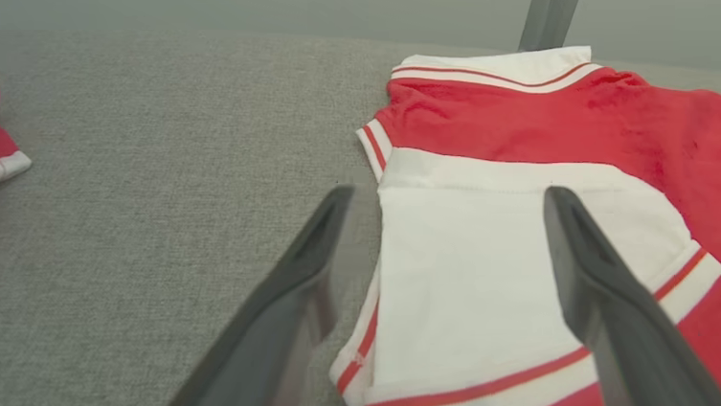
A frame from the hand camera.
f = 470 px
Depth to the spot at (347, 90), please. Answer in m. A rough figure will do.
Around 0.30 m.
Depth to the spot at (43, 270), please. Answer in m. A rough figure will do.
Around 0.19 m.
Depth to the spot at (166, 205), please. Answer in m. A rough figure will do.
Around 0.22 m.
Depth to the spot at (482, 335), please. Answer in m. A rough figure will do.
Around 0.17 m.
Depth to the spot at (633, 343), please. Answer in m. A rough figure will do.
Around 0.07 m.
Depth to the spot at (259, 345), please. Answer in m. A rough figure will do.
Around 0.07 m.
